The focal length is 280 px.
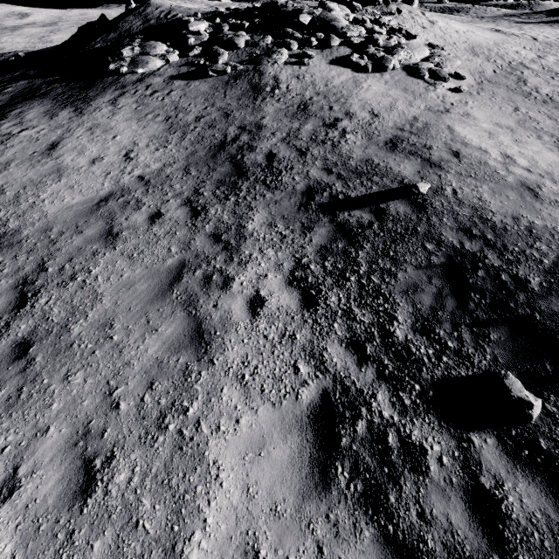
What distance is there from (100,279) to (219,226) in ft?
9.41

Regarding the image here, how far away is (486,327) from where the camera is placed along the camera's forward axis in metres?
4.98

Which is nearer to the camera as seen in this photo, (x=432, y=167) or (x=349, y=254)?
(x=349, y=254)

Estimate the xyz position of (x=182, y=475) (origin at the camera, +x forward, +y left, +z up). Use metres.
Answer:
(3.43, 1.20, -2.41)

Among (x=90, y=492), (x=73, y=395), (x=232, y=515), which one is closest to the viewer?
(x=232, y=515)

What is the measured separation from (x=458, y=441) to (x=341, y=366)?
1778mm

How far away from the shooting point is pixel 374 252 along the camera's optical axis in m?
6.27

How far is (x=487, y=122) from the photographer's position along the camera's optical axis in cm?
1098

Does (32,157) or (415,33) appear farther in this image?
(415,33)

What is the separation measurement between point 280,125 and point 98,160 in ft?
21.1

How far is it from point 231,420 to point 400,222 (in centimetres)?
577

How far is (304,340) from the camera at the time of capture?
15.6 feet

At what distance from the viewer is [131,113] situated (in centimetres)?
1128

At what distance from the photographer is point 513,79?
14.5m

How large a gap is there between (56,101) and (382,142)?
1382 centimetres

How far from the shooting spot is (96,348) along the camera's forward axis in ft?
15.8

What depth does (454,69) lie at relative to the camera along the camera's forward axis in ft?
48.1

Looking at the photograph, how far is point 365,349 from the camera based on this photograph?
4.67 meters

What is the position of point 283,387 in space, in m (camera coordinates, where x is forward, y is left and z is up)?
(4.19, -0.06, -1.62)

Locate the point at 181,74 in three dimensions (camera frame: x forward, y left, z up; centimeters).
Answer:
(1341, 471, 982)

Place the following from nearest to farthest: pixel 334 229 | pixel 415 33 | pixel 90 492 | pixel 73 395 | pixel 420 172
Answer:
pixel 90 492 < pixel 73 395 < pixel 334 229 < pixel 420 172 < pixel 415 33

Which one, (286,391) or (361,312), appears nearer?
(286,391)

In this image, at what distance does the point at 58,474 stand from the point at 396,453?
433 cm
